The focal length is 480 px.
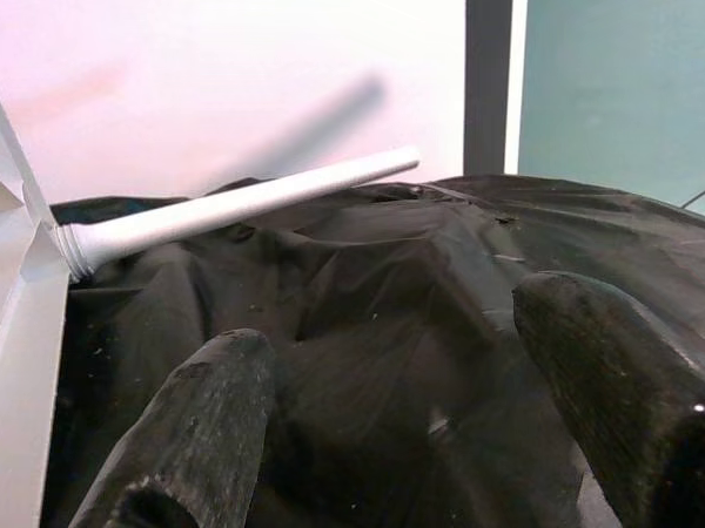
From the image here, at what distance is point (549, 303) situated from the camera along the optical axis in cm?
8.7

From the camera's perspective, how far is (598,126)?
840 millimetres

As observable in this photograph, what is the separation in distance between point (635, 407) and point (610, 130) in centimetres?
92.3

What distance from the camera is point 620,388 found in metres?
0.067

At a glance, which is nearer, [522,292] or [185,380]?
[185,380]

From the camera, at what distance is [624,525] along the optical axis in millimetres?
68

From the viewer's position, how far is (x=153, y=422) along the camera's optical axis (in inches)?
2.51

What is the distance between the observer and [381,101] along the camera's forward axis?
2.340 ft

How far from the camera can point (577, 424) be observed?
78 millimetres

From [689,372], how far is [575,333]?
0.059ft

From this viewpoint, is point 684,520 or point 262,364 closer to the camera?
point 684,520

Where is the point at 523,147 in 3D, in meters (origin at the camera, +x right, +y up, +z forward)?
(0.298, 0.204, 0.829)

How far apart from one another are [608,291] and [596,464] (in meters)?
0.027

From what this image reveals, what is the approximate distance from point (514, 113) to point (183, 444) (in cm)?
80.8

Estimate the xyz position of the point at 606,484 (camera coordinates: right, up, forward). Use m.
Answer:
(0.037, -0.032, 0.070)

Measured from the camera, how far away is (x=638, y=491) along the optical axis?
64mm
